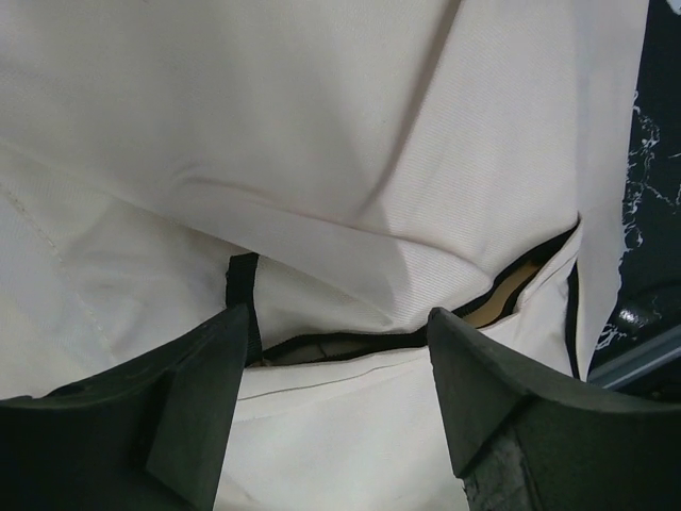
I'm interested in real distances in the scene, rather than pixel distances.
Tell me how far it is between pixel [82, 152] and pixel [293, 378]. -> approx. 109mm
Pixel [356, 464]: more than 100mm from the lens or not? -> yes
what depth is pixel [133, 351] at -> approx. 171mm
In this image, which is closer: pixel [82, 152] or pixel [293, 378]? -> pixel [82, 152]
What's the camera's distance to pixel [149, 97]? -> approx. 132mm
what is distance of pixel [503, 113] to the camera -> approx. 164mm
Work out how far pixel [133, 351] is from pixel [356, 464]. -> approx. 131mm
